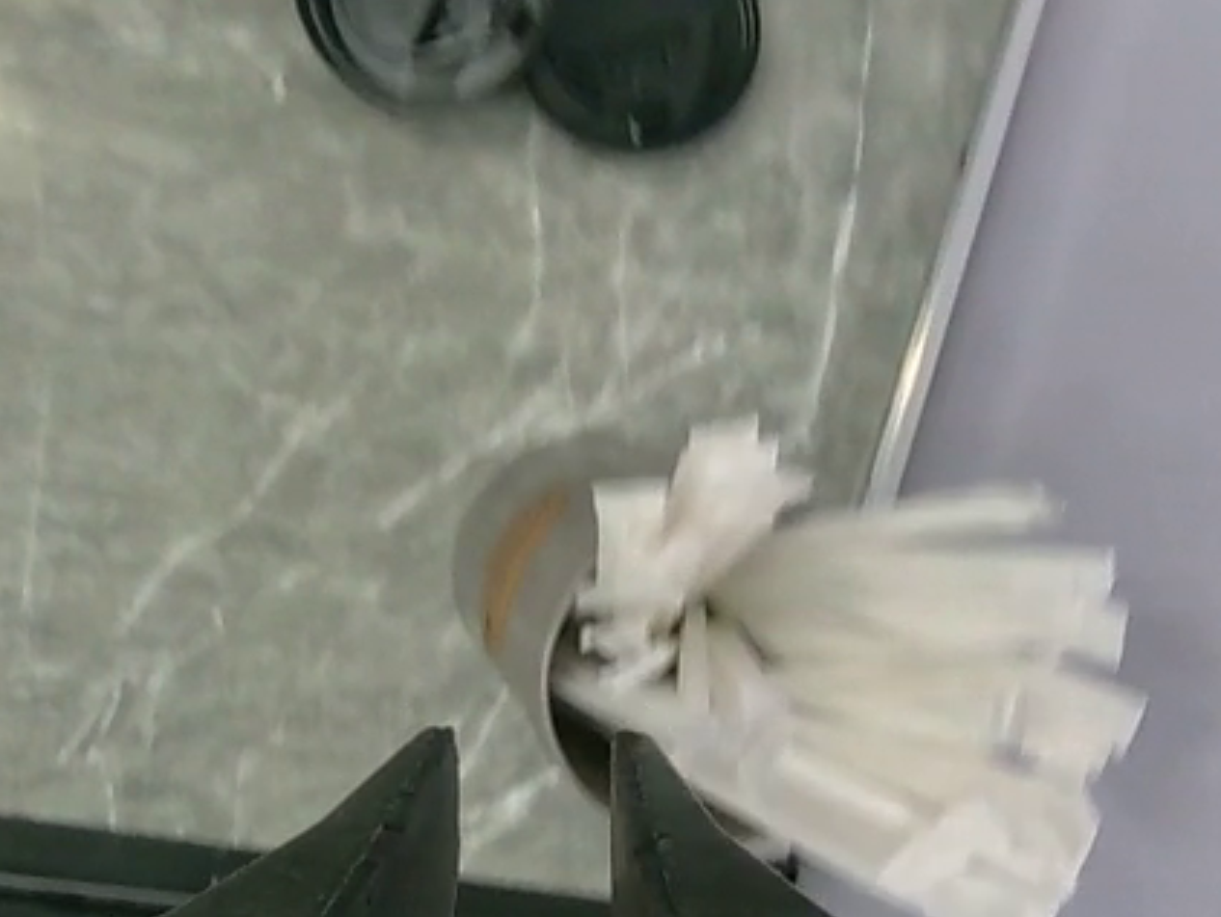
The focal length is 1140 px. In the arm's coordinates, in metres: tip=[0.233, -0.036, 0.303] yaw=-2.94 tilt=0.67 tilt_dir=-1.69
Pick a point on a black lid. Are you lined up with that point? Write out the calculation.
Black lid: at (426, 10)
Going straight down, the gripper lands at: (379, 475)
Offset right in the picture ≈ 0.021 m
Offset up in the picture ≈ 0.159 m
Picture right, in the arm's axes = (cos(yaw), sin(yaw)) = (cos(-2.94), sin(-2.94)) = (-0.980, -0.200)
Picture up, in the arm's axes = (-sin(yaw), cos(yaw)) = (0.200, -0.980)
Move = offset right × picture right + offset up × picture up = 0.021 × (-0.980, -0.200) + 0.159 × (0.200, -0.980) = (0.011, -0.160) m
Goal = tip + move = (0.233, -0.036) + (0.011, -0.160) = (0.244, -0.196) m
Distance to move = √(0.011² + (-0.160)²) = 0.160 m
Lined up (within 0.02 m)? 0.160 ≥ 0.02, so no
